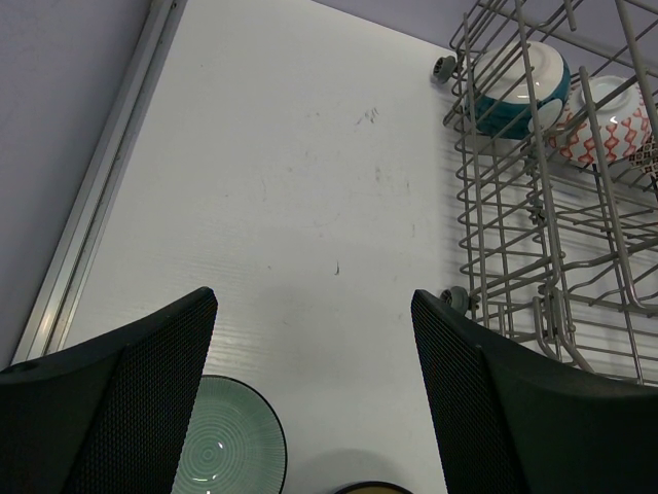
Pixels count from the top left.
Question: How far would I have to move to get from the point at (118, 369) to the point at (502, 154) in a straight line (centimeters)? A rough figure will do. Tell me briefly.
Answer: About 53 cm apart.

Question: I'm checking: the point at (544, 338) further than 20 cm from the camera? (yes/no)
Answer: Yes.

Question: the depth at the point at (103, 78) (centimeters)? A rough figure will do. Tell me briefly.
Answer: Close to 40 cm.

